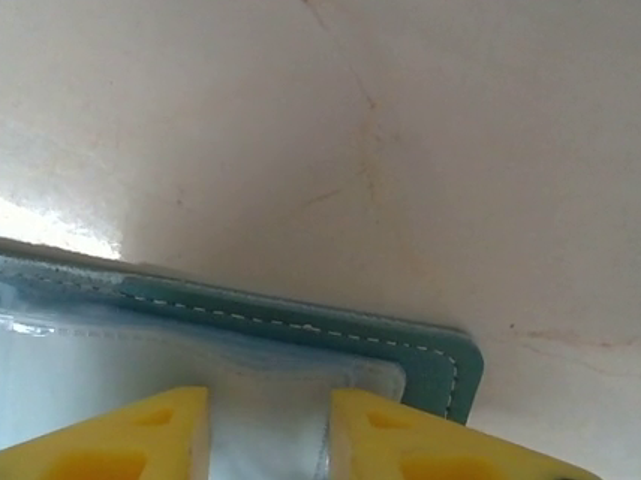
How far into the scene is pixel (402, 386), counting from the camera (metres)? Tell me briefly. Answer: Depth: 0.098 m.
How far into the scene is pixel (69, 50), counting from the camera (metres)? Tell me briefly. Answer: Depth: 0.077 m.
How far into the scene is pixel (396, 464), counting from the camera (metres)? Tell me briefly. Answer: Depth: 0.071 m.
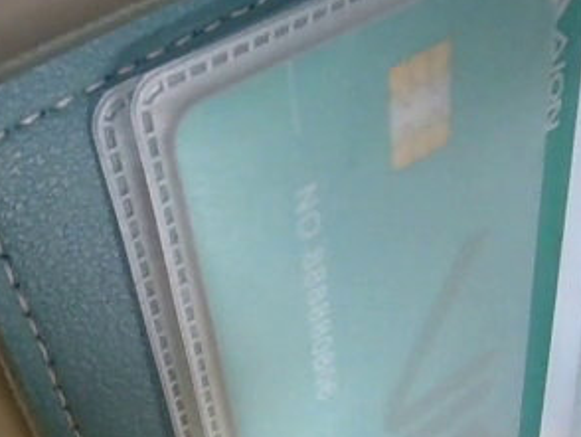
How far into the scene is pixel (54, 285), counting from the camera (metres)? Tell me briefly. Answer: Depth: 0.062 m.
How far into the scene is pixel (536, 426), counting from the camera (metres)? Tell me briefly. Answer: Depth: 0.127 m.
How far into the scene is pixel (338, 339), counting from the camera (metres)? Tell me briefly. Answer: Depth: 0.085 m.
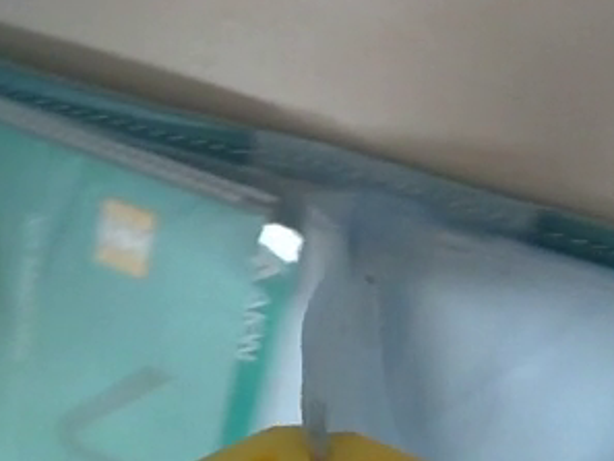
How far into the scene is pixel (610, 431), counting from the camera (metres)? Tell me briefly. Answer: Depth: 0.126 m.
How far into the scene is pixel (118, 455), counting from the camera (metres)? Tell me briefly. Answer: Depth: 0.139 m.
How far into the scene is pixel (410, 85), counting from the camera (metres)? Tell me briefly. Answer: Depth: 0.114 m.
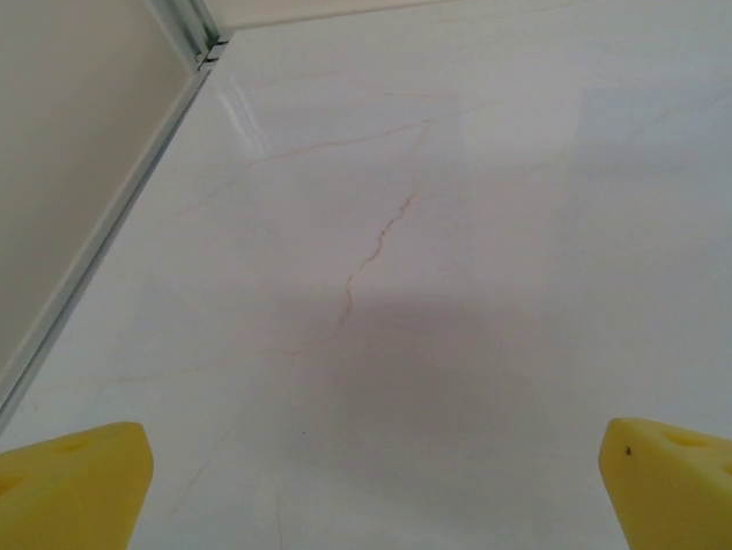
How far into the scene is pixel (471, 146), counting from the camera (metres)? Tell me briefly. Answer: Depth: 0.286 m.
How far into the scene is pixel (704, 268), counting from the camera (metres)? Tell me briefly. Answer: Depth: 0.207 m.
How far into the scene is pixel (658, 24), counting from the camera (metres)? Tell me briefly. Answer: Depth: 0.303 m.
